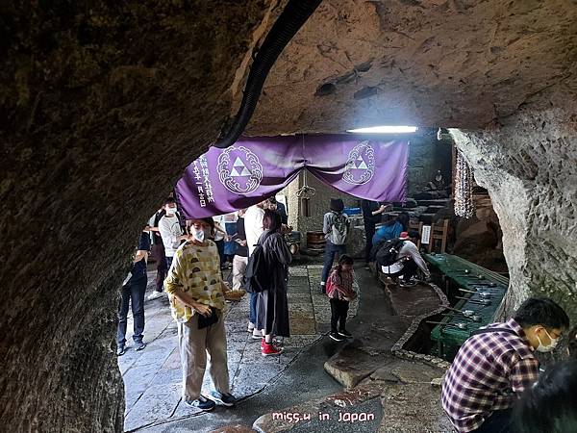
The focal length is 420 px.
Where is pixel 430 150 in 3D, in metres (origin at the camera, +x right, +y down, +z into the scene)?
(5.80, -2.69, 17.28)

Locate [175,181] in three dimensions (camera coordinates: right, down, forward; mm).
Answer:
(-550, -171, 2059)

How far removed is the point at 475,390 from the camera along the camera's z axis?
109 inches

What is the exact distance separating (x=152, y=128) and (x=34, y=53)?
48 centimetres

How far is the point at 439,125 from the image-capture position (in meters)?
3.97

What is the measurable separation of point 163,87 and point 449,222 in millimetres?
13476

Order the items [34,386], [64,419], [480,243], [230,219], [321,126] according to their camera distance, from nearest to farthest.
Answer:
1. [34,386]
2. [64,419]
3. [321,126]
4. [230,219]
5. [480,243]

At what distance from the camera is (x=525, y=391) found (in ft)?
6.38

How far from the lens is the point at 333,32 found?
2447 millimetres

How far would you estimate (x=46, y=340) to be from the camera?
1.67m

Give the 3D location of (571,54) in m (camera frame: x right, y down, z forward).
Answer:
(2.00, -1.14, 2.98)

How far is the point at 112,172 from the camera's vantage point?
4.36ft

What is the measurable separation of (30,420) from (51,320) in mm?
434

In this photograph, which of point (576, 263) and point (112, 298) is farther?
point (576, 263)

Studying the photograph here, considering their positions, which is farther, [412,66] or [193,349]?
[193,349]

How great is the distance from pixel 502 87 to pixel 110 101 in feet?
10.7

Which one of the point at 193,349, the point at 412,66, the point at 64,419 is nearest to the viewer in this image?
the point at 64,419

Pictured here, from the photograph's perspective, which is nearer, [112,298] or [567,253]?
[112,298]

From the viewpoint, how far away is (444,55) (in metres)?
2.89

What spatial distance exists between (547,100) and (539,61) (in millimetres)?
575

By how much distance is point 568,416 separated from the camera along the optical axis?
5.43ft

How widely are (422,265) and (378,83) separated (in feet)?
21.9

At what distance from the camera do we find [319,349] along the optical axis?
635cm
